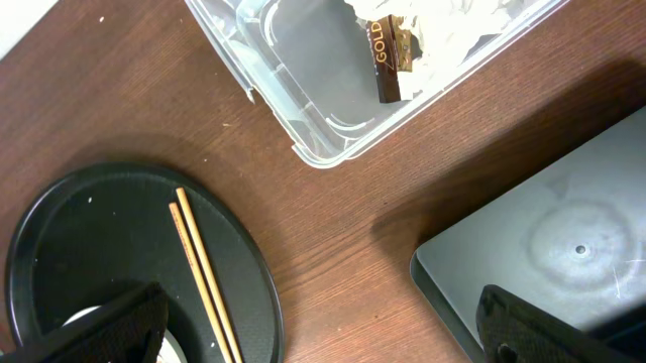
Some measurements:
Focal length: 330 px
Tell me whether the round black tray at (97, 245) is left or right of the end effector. Left, I think.
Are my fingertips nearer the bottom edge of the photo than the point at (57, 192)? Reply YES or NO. YES.
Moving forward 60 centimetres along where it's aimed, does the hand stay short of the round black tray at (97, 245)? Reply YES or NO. NO
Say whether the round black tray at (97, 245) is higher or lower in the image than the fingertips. In the image, the round black tray at (97, 245) appears higher than the fingertips.
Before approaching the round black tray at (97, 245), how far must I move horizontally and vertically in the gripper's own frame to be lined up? You'd move 27.0 centimetres left and 16.3 centimetres down.
